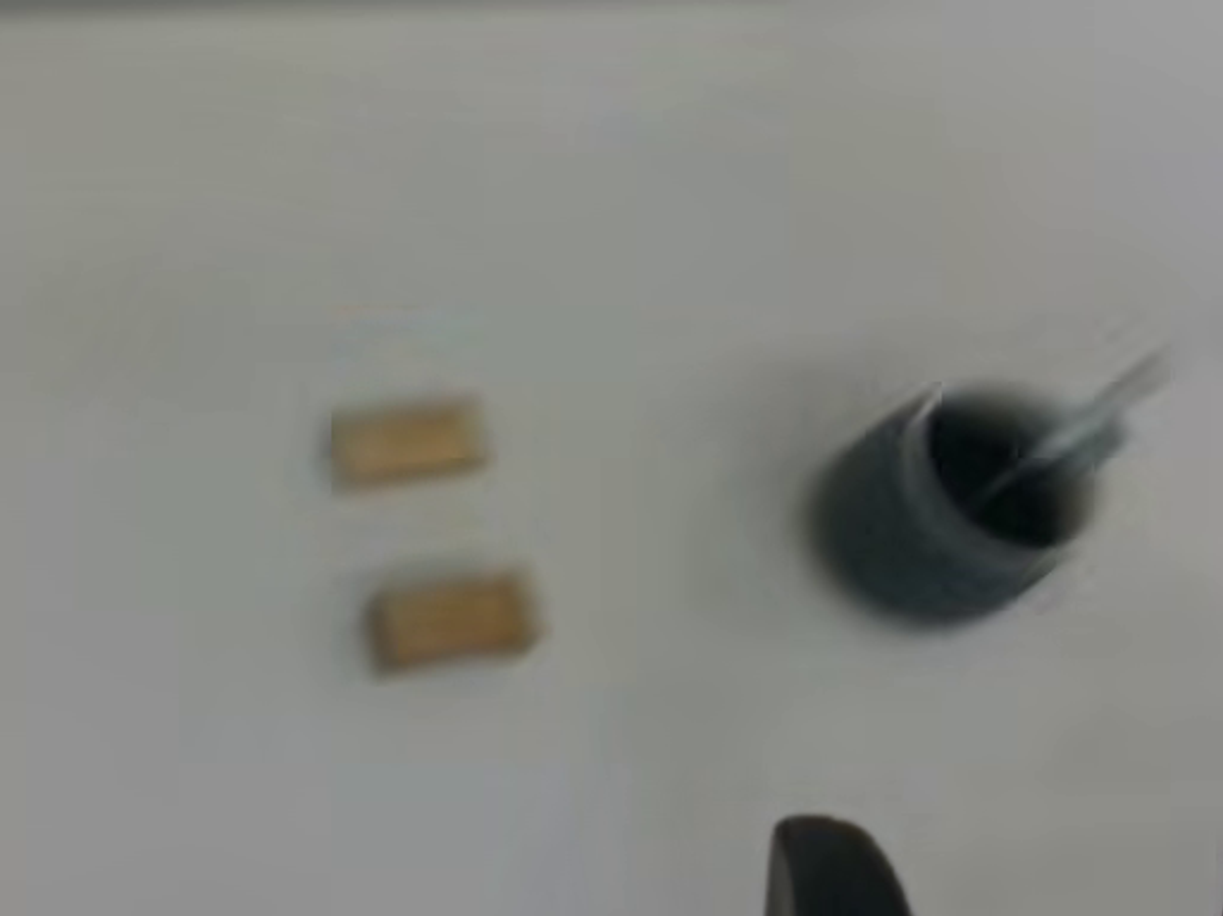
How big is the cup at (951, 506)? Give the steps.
True size ≈ 10.3 cm
Endpoints: (847, 585), (1046, 436)
Size in pixels = √((1046 − 847)² + (585 − 436)²) = 249 px
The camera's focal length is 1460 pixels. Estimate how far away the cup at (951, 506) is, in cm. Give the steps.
Depth = focal length × true size / size in pixels = 1460 × 10.3 / 249 = 60.4 cm
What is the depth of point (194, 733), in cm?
55.9
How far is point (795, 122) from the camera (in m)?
0.719
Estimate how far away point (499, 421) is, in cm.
63.2
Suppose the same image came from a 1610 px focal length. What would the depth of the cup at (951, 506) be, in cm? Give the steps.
Depth = focal length × true size / size in pixels = 1610 × 10.3 / 249 = 66.6 cm
